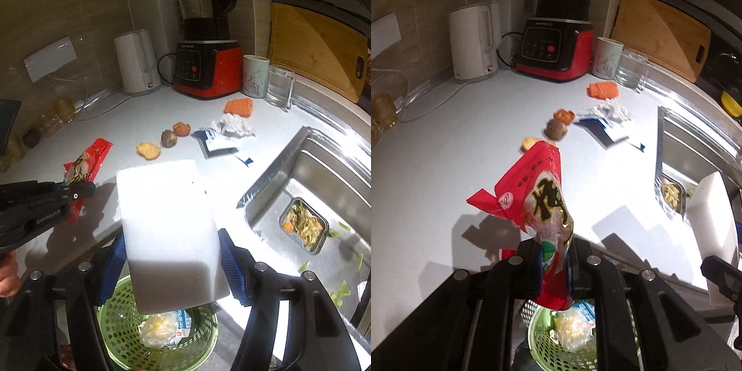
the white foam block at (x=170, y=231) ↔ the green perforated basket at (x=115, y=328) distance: 0.423 m
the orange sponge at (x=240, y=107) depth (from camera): 0.403 m
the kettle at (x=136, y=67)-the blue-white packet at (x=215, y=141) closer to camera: The blue-white packet
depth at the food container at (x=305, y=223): 0.437 m
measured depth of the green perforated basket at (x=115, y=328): 0.313 m
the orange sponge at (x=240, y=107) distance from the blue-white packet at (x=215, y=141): 0.169 m
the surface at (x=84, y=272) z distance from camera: 0.065 m
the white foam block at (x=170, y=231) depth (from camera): 0.114 m
